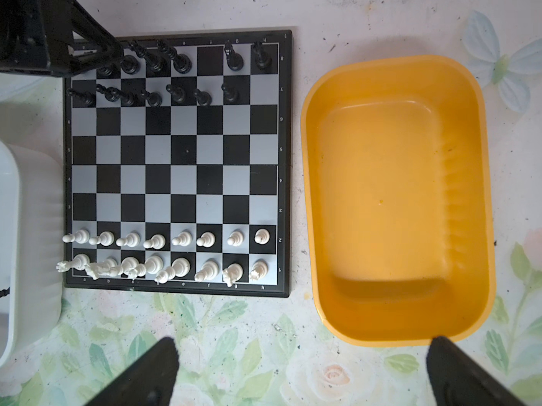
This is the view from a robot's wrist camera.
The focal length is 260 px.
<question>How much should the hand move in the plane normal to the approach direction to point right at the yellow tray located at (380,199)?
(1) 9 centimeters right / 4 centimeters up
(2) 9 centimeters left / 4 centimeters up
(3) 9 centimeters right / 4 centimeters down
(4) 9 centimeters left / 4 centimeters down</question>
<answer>(3)</answer>
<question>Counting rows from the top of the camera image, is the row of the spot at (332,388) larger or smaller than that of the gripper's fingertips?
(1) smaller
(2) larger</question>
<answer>(2)</answer>
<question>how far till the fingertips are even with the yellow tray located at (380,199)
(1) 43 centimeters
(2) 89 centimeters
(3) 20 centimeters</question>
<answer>(3)</answer>
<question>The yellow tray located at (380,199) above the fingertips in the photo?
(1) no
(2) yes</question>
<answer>(2)</answer>
